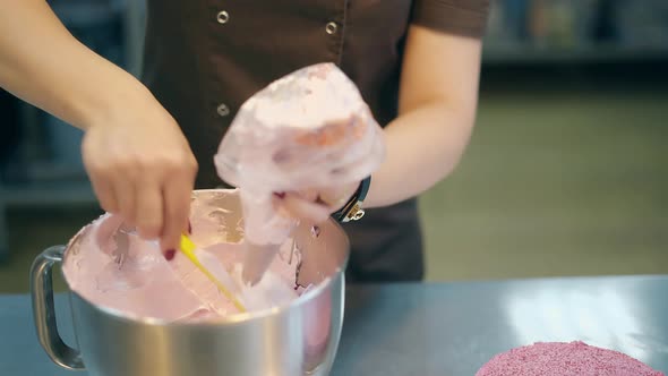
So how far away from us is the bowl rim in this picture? 90.0 cm
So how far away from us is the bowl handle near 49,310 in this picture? 103.5 cm
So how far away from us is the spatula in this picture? 103.2 cm
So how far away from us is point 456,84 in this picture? 135.4 cm
